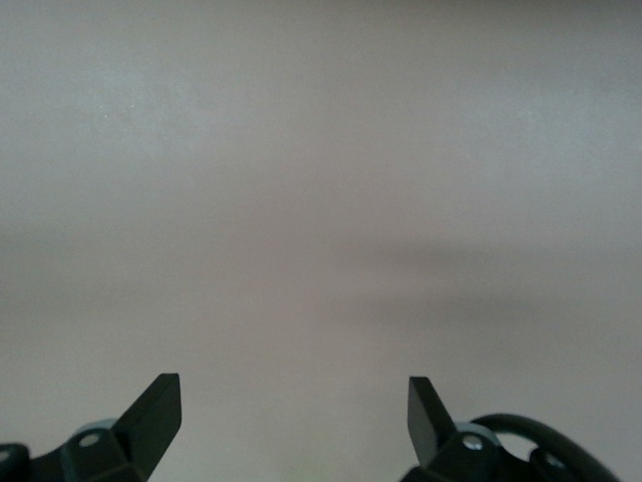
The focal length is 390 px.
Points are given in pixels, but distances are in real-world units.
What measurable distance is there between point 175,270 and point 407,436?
1.507 ft

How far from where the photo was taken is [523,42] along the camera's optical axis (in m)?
0.518

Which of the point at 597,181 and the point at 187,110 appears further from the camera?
the point at 597,181

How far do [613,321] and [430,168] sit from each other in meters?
0.391

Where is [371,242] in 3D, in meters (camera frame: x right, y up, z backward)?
(0.070, 0.000, -0.572)

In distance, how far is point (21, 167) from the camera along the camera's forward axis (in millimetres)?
528

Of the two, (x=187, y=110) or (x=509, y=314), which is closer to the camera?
(x=187, y=110)

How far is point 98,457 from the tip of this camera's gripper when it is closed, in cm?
8.1

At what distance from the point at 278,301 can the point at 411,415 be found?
1.500ft

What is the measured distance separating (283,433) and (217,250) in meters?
0.319

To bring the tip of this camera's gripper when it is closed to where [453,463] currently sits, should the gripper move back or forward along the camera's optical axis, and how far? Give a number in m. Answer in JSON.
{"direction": "back", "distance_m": 0.068}

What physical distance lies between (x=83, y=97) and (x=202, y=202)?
0.204m

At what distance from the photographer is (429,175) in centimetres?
55.4

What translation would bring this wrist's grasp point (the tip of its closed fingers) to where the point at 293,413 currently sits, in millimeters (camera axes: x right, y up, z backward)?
(-38, -215, -459)

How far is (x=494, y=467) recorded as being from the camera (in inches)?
3.81

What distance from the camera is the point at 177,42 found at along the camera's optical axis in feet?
1.648

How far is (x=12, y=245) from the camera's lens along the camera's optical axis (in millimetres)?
550

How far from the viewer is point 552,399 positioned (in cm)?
63.4

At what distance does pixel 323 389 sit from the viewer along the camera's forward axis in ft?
2.022

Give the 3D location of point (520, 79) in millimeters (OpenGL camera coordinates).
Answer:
(270, 224, -529)

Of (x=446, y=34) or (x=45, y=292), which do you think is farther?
(x=45, y=292)

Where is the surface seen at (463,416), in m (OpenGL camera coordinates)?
(0.231, -0.285, -0.634)

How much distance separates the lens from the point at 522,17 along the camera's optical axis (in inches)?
20.11

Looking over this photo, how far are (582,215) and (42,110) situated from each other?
77.5 cm

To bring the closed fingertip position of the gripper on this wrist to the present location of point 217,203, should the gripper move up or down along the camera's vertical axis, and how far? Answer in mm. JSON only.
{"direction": "up", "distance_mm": 115}
